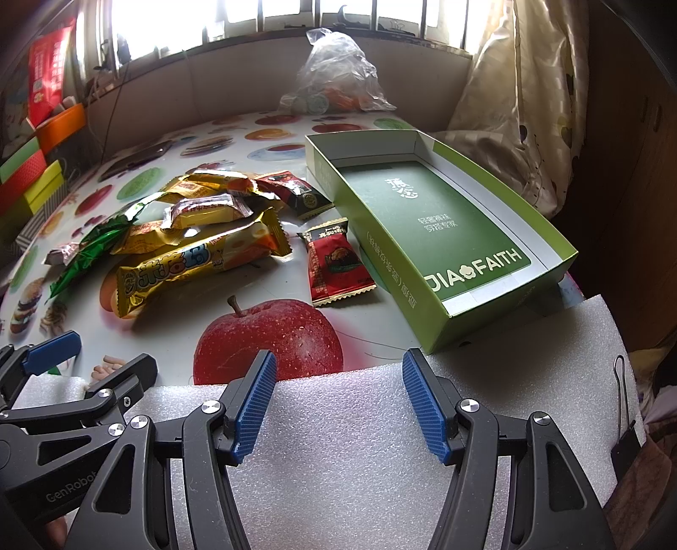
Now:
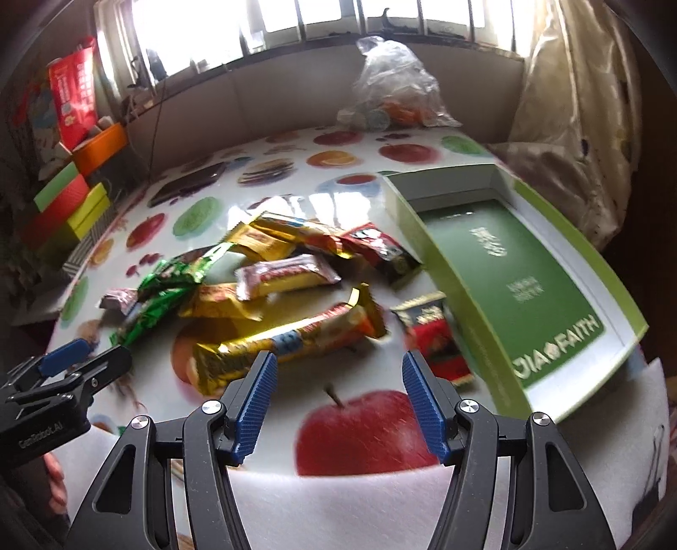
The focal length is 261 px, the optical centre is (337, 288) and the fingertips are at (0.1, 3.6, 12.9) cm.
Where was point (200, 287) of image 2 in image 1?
[132, 226]
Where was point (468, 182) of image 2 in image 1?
[390, 147]
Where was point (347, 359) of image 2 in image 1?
[252, 274]
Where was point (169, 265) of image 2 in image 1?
[109, 216]
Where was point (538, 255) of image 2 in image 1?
[456, 201]
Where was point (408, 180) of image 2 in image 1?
[326, 139]
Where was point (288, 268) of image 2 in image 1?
[207, 203]
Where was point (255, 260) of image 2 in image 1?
[181, 200]
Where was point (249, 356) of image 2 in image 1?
[161, 268]
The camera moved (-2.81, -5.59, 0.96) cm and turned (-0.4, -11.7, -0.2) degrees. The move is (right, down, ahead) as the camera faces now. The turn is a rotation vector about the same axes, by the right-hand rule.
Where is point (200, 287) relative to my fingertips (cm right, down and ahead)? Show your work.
In image 1: (132, 226)
Lens distortion: too large to triangulate
Depth: about 19.7 cm
Right of the camera: about -11.5 cm
Down from the camera: about 0.0 cm
From the fingertips = (right, down, depth) - fingertips = (-11.5, 0.0, 19.7) - (0.1, 3.6, 12.9) = (-11.6, -3.6, 6.8) cm
Between the fingers? no
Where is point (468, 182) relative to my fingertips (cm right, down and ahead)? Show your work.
In image 1: (390, 147)
Lens distortion: too large to triangulate
Depth: about 25.1 cm
Right of the camera: about 14.8 cm
Down from the camera: about -11.9 cm
From the fingertips = (right, down, depth) - fingertips = (14.8, -11.9, 25.1) - (0.1, 3.6, 12.9) = (14.7, -15.5, 12.2) cm
Between the fingers? no
